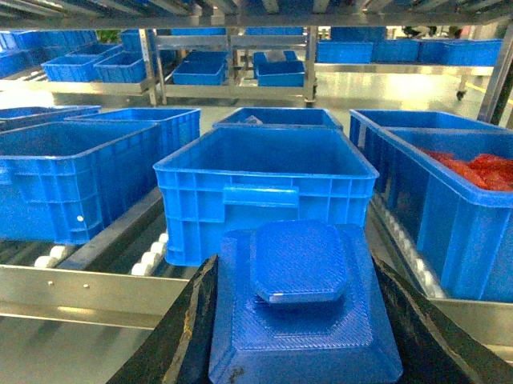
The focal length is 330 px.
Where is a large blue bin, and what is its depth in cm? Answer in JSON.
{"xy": [241, 114], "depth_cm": 123.5}
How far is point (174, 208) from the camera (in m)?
0.49
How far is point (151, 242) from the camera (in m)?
0.65
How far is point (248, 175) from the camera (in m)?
0.44
